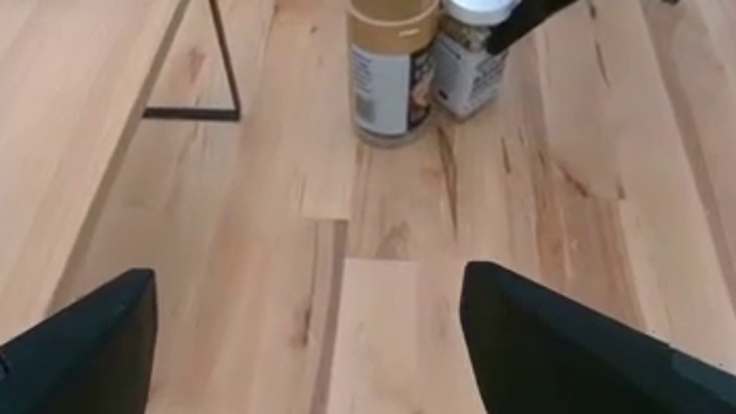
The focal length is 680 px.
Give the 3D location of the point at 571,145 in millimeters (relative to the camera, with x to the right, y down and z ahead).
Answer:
(140, -44, 504)

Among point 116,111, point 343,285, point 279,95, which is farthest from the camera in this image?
point 279,95

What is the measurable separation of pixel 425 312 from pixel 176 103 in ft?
0.882

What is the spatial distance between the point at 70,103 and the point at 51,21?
79 mm

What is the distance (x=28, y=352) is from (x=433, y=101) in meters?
0.465

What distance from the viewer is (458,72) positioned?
48.0cm

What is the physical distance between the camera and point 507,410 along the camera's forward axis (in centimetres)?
9.9

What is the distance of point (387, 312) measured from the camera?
42.0 centimetres

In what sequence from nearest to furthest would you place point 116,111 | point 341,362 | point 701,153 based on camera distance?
1. point 116,111
2. point 341,362
3. point 701,153

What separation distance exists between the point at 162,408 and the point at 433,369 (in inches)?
6.18

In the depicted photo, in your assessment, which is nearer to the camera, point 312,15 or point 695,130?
point 695,130

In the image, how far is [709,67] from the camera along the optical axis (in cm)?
55.2

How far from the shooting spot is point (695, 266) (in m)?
0.441

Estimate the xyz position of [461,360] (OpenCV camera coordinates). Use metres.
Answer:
(0.051, 0.087, 0.401)

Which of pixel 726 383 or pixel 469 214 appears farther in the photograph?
pixel 469 214

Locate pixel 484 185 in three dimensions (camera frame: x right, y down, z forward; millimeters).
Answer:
(77, -15, 482)

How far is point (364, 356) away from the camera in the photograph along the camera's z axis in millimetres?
402

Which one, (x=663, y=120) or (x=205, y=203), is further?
(x=663, y=120)

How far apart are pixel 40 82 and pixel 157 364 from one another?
7.04 inches

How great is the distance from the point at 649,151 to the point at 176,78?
0.365m

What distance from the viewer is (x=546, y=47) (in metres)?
0.572

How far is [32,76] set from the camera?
339 mm

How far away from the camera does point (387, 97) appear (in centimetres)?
46.3
